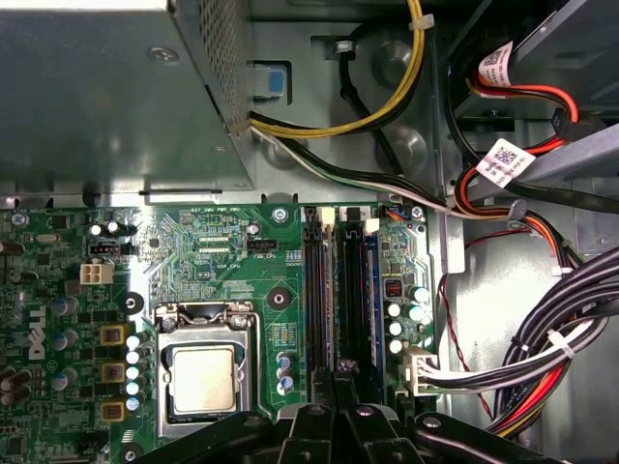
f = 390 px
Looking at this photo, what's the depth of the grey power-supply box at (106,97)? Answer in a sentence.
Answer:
The camera's distance to the grey power-supply box at (106,97) comes out to 0.091 metres.
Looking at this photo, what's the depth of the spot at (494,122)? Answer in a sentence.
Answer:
The camera's distance to the spot at (494,122) comes out to 0.216 metres.
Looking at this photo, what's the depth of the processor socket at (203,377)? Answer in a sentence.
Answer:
The camera's distance to the processor socket at (203,377) comes out to 0.188 metres.
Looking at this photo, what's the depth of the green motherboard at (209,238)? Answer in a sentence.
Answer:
The camera's distance to the green motherboard at (209,238) comes out to 0.199 metres.
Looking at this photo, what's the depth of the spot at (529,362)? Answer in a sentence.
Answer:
The camera's distance to the spot at (529,362) comes out to 0.150 metres.
